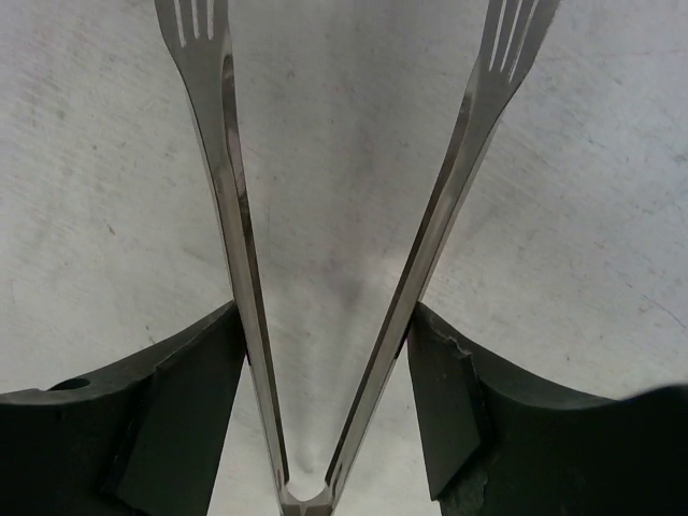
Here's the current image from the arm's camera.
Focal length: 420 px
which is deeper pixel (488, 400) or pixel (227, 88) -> Pixel (227, 88), by depth.
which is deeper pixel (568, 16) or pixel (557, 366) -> Pixel (557, 366), by depth.
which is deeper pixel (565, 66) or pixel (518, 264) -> Pixel (518, 264), by depth.
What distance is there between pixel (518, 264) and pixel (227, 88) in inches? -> About 5.4 inches, straight-line.
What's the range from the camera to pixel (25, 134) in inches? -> 6.4 inches.
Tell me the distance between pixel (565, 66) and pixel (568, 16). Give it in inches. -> 0.6 inches or so.
